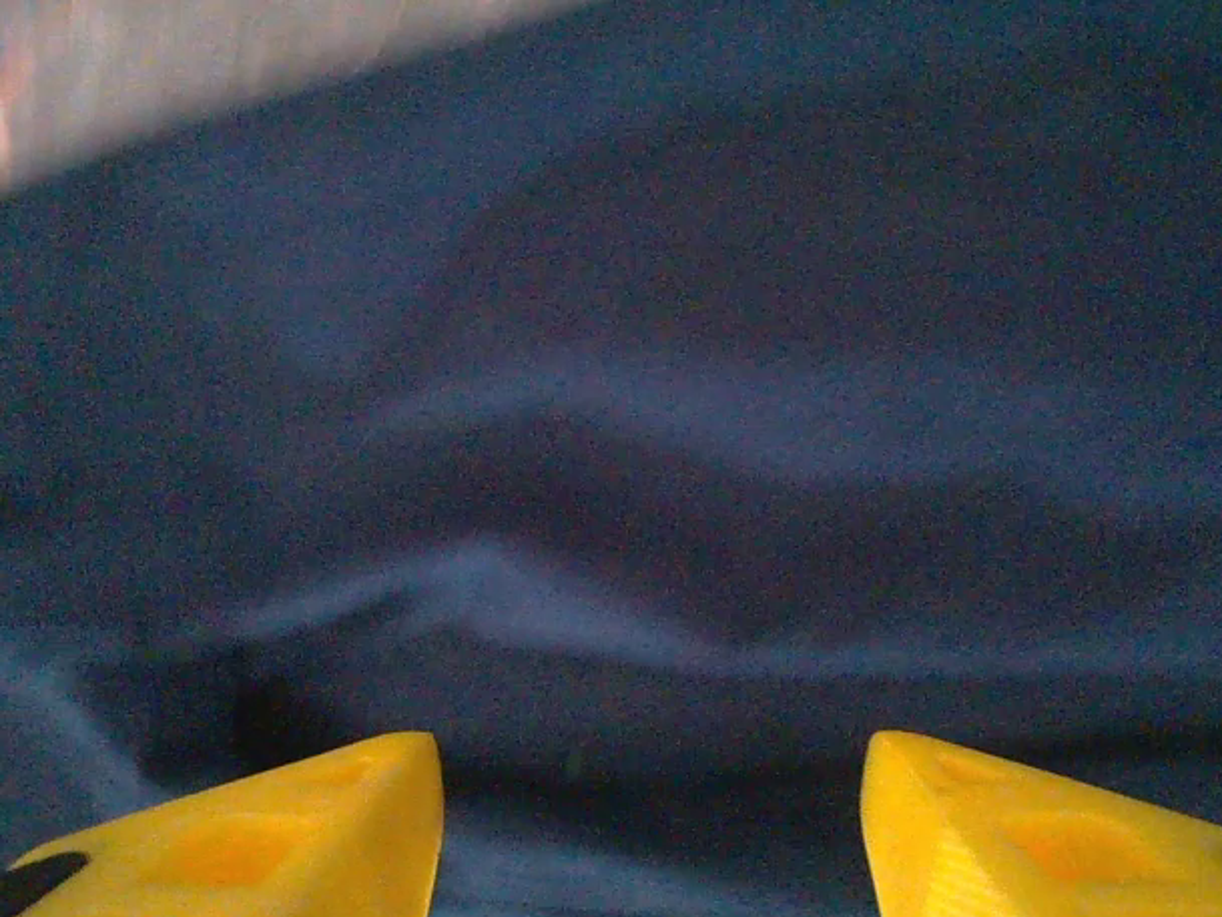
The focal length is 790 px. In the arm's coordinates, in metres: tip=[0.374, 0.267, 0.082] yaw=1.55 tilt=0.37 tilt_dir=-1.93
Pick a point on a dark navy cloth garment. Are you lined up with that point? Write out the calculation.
Dark navy cloth garment: at (653, 402)
Where the gripper would land: (762, 567)
Error right in the image ≈ -0.022 m
Error up in the image ≈ 0.030 m
Image right, in the arm's axes = (cos(yaw), sin(yaw)) = (cos(1.55), sin(1.55)) = (0.021, 1.000)
Image up, in the arm's axes = (-sin(yaw), cos(yaw)) = (-1.000, 0.021)
Move = error right × image right + error up × image up = -0.022 × (0.021, 1.000) + 0.030 × (-1.000, 0.021) = (-0.030, -0.021) m
Goal = tip + move = (0.374, 0.267) + (-0.030, -0.021) = (0.344, 0.246) m
Length of the move = √((-0.030)² + (-0.021)²) = 0.037 m
Lined up (within 0.02 m)? 0.037 ≥ 0.02, so no
